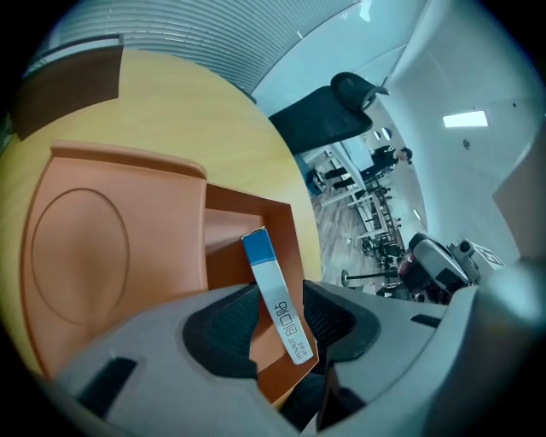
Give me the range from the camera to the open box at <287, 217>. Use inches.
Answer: Somewhere near 7.4 inches.
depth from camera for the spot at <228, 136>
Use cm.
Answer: 22.8 centimetres, roughly.
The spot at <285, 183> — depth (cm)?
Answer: 30.3 centimetres.
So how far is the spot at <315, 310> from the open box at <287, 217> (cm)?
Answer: Estimated: 12.5 centimetres.
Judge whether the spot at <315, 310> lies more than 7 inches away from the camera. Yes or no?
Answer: no
